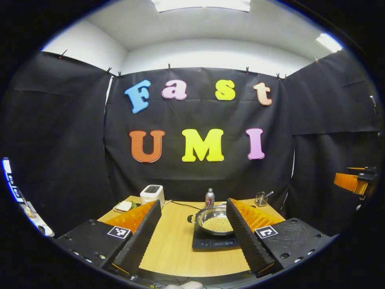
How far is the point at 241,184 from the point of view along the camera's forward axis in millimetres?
985

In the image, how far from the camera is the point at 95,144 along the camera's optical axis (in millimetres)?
869

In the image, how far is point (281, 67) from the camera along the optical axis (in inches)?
39.44

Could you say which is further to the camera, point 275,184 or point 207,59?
point 207,59

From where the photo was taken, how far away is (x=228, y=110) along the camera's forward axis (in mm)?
1026

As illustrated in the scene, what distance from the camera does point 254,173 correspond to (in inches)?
38.74

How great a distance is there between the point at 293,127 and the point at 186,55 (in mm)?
1374

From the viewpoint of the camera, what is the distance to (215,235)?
0.42m

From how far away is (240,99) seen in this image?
1021 millimetres

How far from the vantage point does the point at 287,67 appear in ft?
3.21

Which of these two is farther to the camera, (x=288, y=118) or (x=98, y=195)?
(x=288, y=118)

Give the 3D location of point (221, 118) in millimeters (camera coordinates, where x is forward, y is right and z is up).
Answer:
(1026, 240, 245)

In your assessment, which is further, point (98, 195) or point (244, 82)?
point (244, 82)

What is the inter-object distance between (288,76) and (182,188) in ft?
5.42

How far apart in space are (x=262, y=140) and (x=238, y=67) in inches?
35.28

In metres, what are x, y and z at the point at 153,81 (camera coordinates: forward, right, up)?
(1.025, -0.371, 0.663)

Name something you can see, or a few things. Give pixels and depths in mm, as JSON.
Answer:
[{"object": "steel pot", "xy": [215, 221], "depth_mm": 552}, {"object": "utensil", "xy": [261, 198], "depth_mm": 710}, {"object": "white toaster", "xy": [153, 195], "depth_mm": 699}, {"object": "sandwich", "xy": [124, 206], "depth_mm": 684}, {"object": "small bottle", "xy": [209, 197], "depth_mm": 727}, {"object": "black induction cooktop", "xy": [214, 242], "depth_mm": 388}]

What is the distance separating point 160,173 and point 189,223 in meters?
0.53
